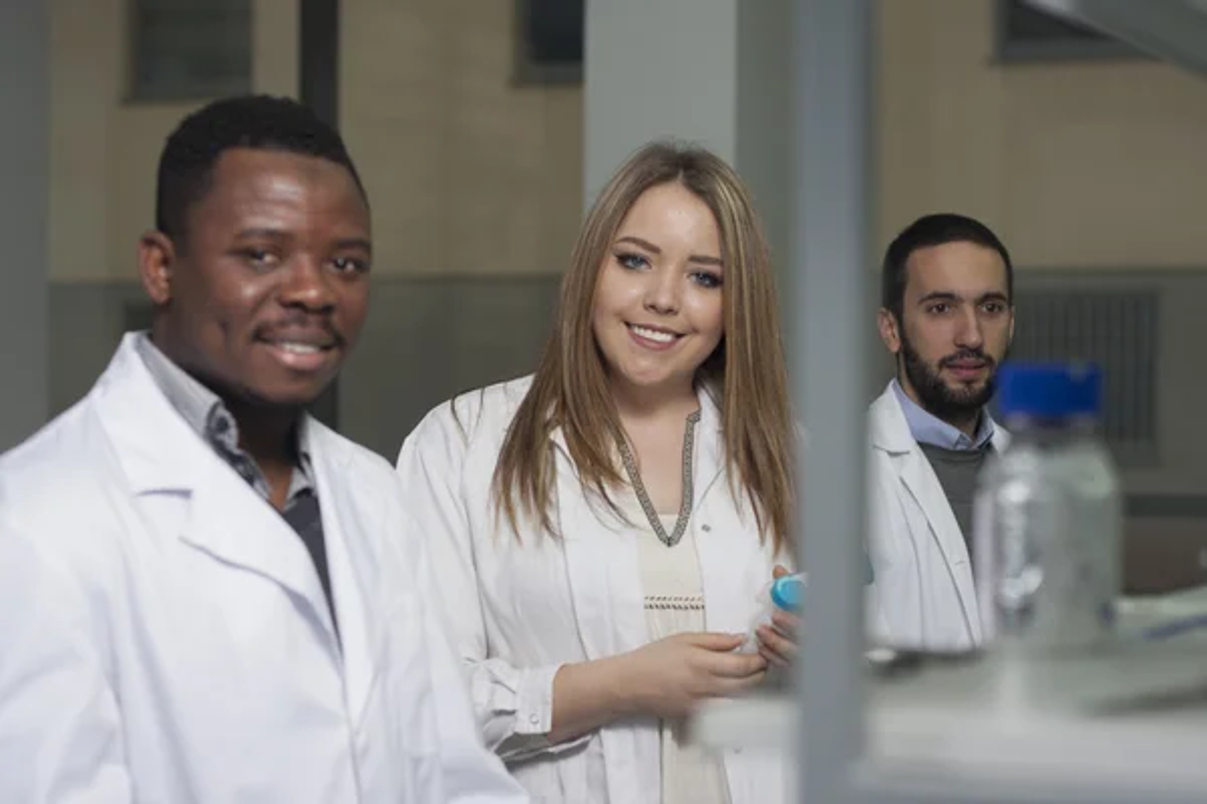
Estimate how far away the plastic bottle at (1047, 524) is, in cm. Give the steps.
Opposite edges: (1047, 363), (1047, 647)
True span: about 14.7 cm
Span in pixels = 647 - 363 = 284 px
Focal length: about 2590 px
Distance = focal length * true span / span in pixels = 2590 * 14.7 / 284 = 134.1 cm
